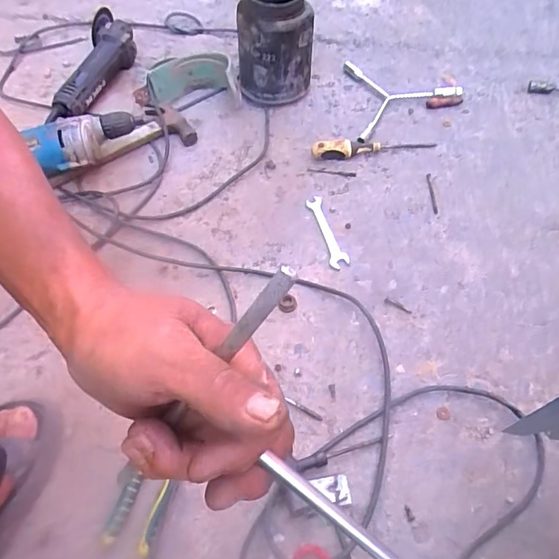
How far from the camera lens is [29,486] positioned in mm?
527

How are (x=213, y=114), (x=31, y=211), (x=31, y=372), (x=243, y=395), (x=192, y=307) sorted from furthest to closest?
(x=213, y=114), (x=31, y=372), (x=31, y=211), (x=192, y=307), (x=243, y=395)

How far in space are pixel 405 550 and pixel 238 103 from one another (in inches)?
31.84

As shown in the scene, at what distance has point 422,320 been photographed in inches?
25.50

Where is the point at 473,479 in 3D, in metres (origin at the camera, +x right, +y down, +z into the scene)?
(0.217, 0.223, 0.532)

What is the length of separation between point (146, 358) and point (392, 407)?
0.438 metres

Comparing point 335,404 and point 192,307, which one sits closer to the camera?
point 192,307

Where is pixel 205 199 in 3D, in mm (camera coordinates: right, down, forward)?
(-124, -134, 800)

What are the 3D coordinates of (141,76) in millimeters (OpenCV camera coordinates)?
(-303, -447, 1045)

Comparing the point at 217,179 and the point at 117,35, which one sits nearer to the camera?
the point at 217,179

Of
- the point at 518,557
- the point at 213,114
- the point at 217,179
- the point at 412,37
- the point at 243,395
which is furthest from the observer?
the point at 412,37

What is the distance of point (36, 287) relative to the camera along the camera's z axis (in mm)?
245

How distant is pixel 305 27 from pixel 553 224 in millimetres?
532

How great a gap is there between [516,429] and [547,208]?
443 mm

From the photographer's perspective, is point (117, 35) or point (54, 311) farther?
point (117, 35)

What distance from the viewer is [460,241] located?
2.369ft

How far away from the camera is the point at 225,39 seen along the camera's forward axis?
108.9cm

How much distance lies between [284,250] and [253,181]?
0.165m

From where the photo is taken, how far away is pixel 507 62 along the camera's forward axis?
98.8 centimetres

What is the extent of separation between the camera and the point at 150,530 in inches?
19.96

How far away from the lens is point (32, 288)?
24.6 cm

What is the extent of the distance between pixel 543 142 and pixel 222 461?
2.767 feet

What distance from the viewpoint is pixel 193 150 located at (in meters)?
0.873
